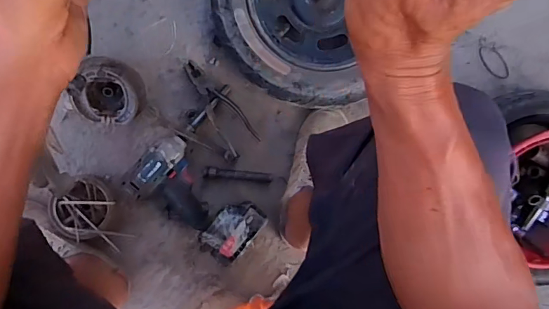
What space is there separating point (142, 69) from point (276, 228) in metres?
0.392

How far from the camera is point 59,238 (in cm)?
70.2

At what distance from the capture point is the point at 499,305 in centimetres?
28.7

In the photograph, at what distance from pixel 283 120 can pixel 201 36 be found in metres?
0.220

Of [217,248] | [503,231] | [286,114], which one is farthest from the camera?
[286,114]

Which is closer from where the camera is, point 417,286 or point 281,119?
point 417,286

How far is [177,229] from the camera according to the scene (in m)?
0.792

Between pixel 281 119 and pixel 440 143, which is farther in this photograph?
pixel 281 119

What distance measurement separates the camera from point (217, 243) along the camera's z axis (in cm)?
71.6

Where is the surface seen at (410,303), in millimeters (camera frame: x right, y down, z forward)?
(103, 114, 319)

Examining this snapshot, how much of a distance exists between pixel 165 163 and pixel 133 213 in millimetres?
120

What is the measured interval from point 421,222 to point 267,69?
1.630 ft

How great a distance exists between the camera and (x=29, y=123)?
0.257 meters

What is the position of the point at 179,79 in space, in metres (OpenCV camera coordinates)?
(-0.176, -0.138, 0.777)

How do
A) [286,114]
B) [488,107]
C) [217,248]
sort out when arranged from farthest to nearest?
1. [286,114]
2. [217,248]
3. [488,107]

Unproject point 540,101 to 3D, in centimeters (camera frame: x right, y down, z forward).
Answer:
(47.3, -9.4, 74.8)

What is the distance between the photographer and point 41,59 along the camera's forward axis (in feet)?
0.806

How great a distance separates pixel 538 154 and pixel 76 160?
2.755ft

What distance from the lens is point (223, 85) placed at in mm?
789

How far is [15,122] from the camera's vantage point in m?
0.250

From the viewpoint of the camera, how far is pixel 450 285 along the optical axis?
28.5 centimetres

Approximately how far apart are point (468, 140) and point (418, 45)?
0.093 metres

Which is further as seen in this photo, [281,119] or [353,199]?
[281,119]
